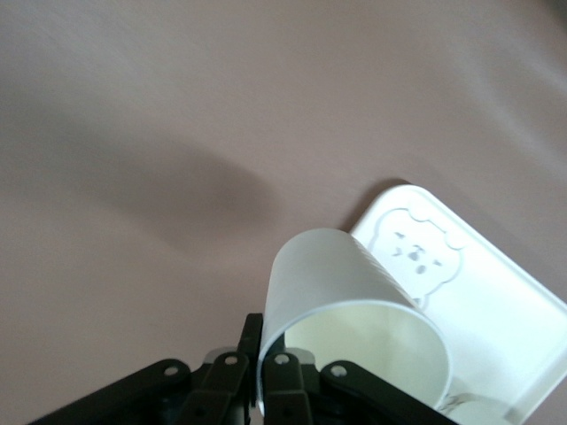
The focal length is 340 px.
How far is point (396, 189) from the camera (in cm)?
29.6
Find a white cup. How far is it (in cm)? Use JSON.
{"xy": [333, 325], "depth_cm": 18.8}
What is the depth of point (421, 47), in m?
0.28
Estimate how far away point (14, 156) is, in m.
0.25
